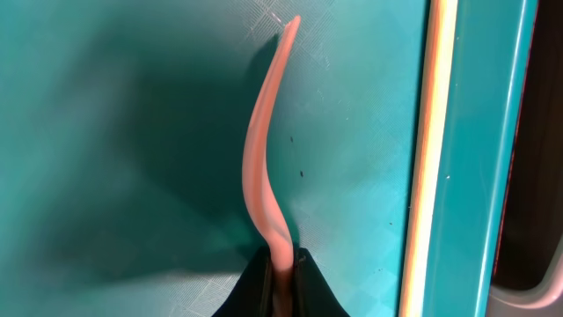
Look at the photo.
A string stretched from pixel x=334, y=121 to pixel x=230, y=210 would measure 0.043m.
Pixel x=344, y=298 appears at a camera distance of 0.107m.
The distance from the camera to pixel x=334, y=121 is 0.088m.
The distance from the camera to pixel x=142, y=224 is 0.085m.
A straight line from pixel x=344, y=298 to pixel x=269, y=217 would be 0.048m long.
In camera coordinates, pixel x=383, y=218 has a depth of 0.101m.
The segment joining pixel x=142, y=224 and pixel x=383, y=218 has a length of 0.079m.
The depth of pixel x=269, y=217 is 0.087m.
